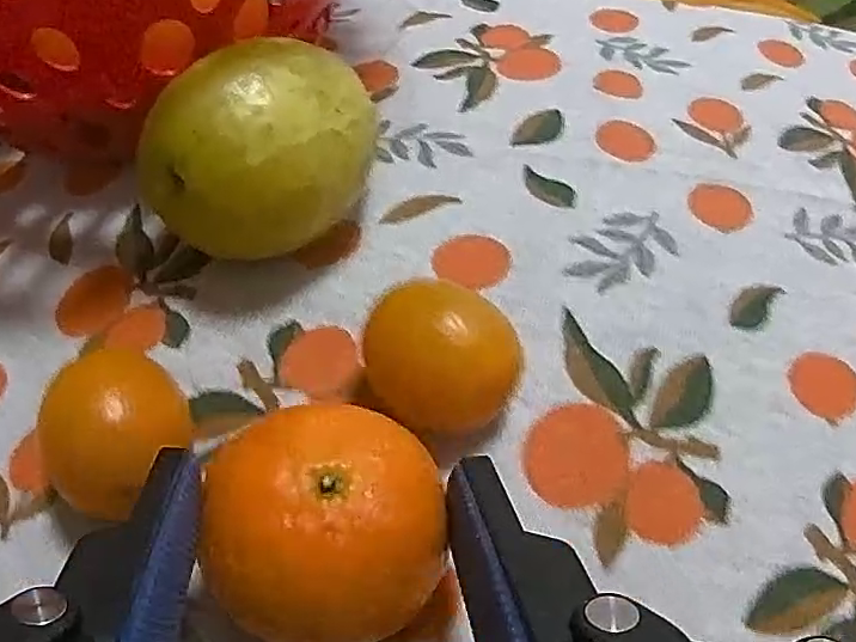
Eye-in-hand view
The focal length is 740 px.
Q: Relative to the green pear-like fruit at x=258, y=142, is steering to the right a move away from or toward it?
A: away from
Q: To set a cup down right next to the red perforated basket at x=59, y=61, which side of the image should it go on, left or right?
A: left
